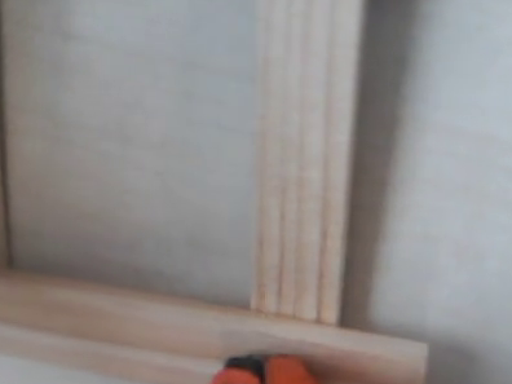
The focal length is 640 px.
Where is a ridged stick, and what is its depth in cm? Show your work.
Pixel: (308, 132)
Endpoints: (259, 136), (352, 137)
Apparent size = √((352 − 259)² + (137 − 136)²) = 93 px
Actual size ≈ 1.6 cm
Distance from the camera = focal length × actual size / apparent size = 640 × 1.6 / 93 = 11.0 cm
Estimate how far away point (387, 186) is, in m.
0.119
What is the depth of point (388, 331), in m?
0.128
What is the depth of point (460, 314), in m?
0.123
